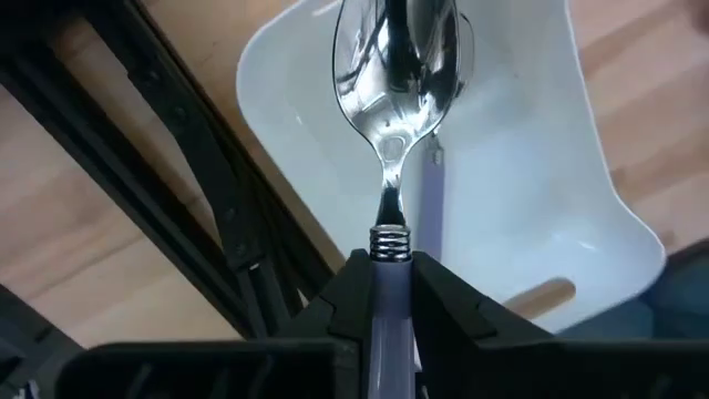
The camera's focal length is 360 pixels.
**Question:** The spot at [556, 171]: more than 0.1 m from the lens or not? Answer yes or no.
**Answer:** Yes

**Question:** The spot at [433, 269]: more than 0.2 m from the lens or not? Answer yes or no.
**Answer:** No

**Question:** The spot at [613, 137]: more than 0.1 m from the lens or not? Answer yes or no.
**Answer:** Yes

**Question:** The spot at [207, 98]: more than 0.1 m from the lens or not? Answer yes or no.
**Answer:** Yes

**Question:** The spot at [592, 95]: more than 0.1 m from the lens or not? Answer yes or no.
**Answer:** Yes

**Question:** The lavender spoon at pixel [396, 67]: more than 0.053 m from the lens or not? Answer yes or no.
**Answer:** Yes

